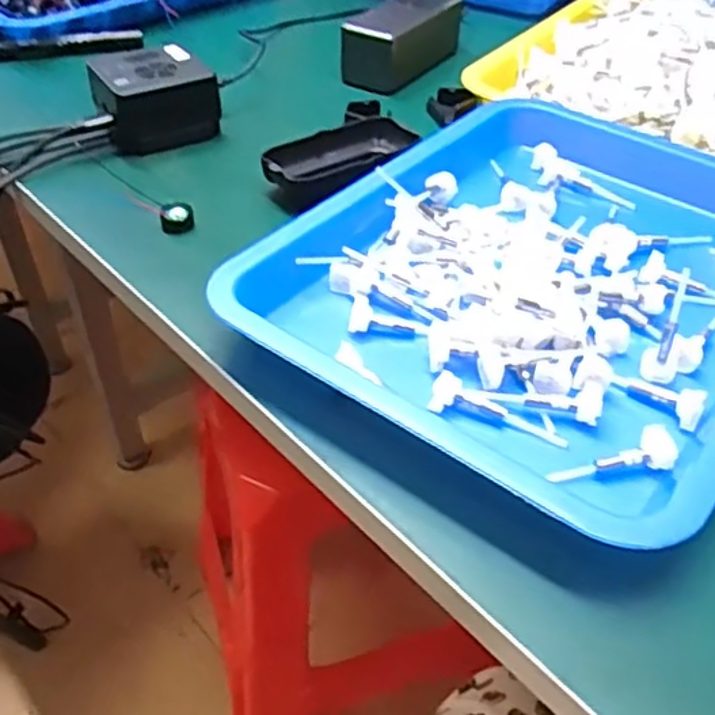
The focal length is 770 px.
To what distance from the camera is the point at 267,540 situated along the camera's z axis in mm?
712

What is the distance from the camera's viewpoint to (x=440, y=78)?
2.284 ft

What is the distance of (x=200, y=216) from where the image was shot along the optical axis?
20.16 inches

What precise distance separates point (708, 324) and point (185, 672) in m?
0.907

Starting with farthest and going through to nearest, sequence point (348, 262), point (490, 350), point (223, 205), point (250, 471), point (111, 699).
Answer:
point (111, 699), point (250, 471), point (223, 205), point (348, 262), point (490, 350)

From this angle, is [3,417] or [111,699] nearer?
[3,417]

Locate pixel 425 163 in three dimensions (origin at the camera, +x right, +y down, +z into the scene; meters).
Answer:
(0.046, -0.132, 0.523)

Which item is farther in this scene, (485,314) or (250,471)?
(250,471)

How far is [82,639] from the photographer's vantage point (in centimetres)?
107.8

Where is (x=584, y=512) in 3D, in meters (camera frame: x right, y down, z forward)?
(0.090, 0.061, 0.304)

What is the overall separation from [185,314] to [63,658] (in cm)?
82.7

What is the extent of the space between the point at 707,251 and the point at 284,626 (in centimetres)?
54.7

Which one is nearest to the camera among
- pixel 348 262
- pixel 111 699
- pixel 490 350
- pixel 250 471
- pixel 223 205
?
pixel 490 350

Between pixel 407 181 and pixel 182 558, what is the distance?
839 millimetres

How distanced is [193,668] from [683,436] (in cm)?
90.5

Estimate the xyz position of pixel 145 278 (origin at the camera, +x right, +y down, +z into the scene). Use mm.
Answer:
(-125, -46, 456)

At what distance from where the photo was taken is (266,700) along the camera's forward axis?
2.835 feet

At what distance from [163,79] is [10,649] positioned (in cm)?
85.6

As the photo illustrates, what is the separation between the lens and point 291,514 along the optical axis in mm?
703

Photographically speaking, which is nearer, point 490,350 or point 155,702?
point 490,350

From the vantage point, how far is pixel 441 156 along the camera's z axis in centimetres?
53.5

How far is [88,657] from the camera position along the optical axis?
3.498ft

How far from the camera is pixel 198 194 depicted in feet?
1.736
